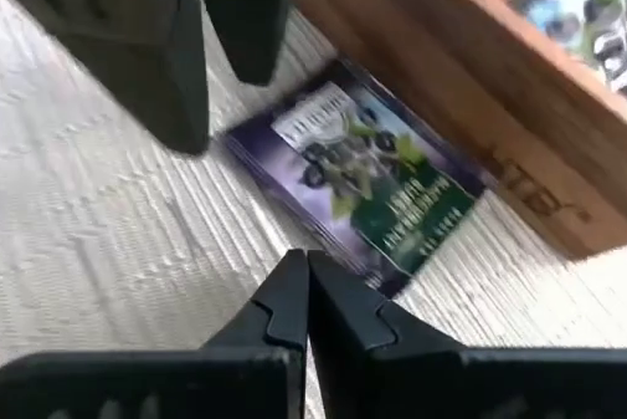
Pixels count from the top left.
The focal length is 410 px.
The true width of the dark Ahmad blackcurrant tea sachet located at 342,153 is 7 centimeters.
